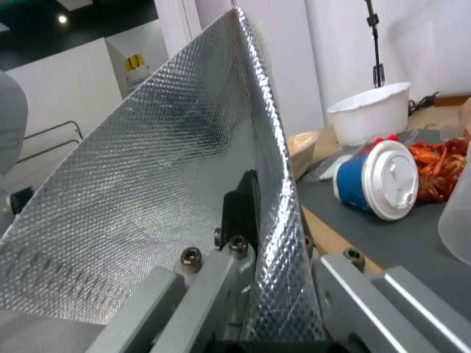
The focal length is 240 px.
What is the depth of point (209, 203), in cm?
16.9
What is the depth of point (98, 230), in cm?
15.5
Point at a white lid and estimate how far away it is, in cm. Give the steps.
Location: (390, 178)
Opposite edges: (362, 180), (418, 180)
Size in the image = 418 - 362 = 56 px
True size ~ 8.0 cm
Depth = focal length * true size / size in the image = 240 * 8.0 / 56 = 34.3 cm
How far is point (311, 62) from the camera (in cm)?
134.5
